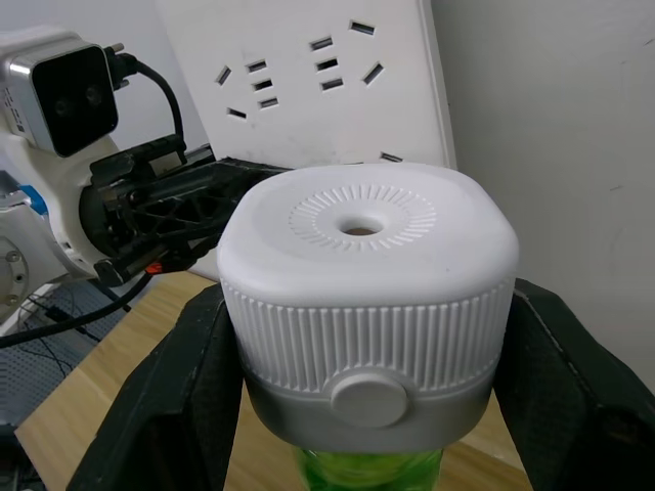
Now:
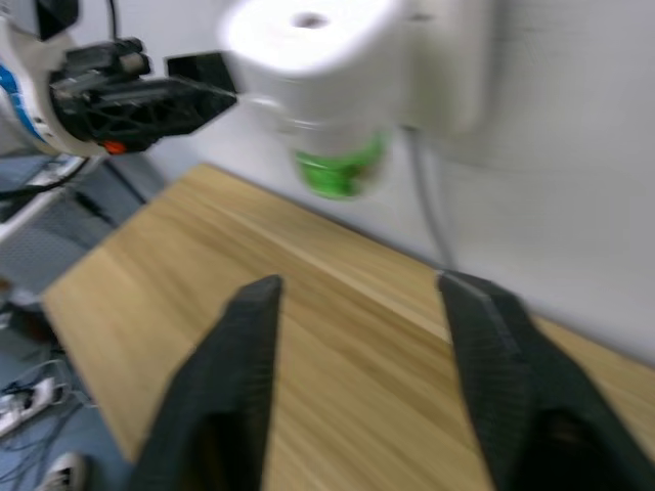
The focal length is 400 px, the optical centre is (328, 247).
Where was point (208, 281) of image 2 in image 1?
hidden
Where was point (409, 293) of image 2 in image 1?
hidden
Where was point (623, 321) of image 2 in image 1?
hidden
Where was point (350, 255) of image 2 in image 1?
hidden
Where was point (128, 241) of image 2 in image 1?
[106, 358]
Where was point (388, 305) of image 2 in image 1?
hidden
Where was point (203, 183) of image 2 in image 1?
[178, 289]
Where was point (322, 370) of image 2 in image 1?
hidden
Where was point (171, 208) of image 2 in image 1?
[148, 317]
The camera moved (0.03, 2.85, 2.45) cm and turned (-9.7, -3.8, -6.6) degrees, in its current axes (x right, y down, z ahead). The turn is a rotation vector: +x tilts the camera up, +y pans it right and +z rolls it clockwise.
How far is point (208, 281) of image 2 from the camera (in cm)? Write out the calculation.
Same point in image 1: hidden, so can't triangulate
Depth by eye ≈ 41.0 cm
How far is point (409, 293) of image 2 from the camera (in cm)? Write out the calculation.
Same point in image 1: hidden, so can't triangulate
Depth by eye ≈ 31.9 cm
